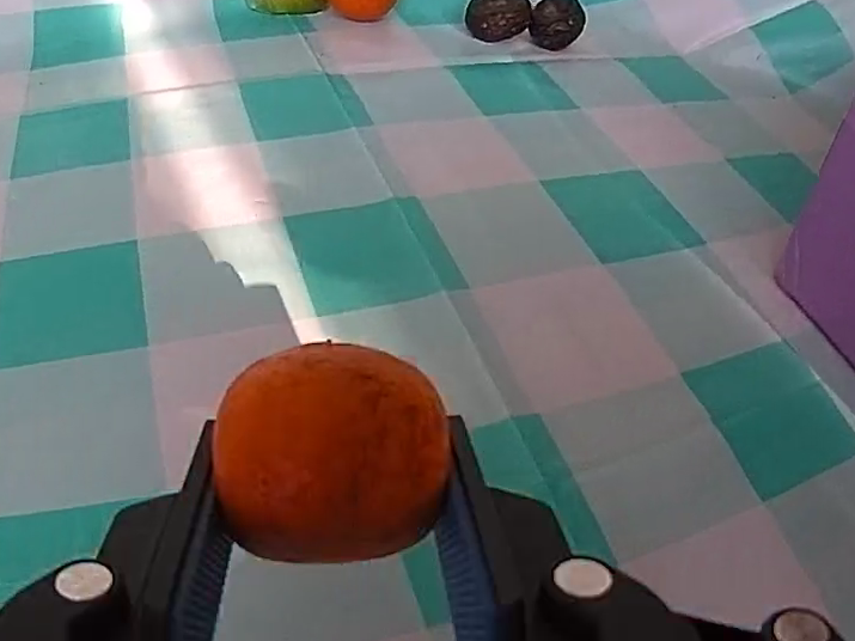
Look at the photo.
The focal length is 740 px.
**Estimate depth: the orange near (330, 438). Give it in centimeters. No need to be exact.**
9

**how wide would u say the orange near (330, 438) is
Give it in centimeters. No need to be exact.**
3

